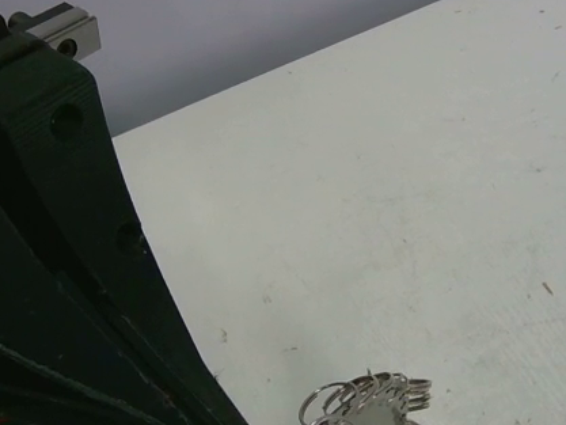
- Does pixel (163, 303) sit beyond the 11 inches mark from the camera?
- no
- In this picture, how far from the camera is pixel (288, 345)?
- 41.0 centimeters
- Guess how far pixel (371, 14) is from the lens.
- 68.2 centimeters
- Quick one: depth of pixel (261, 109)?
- 55.3 centimeters
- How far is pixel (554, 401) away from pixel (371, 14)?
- 51.8 centimeters
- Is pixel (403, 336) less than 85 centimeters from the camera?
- yes
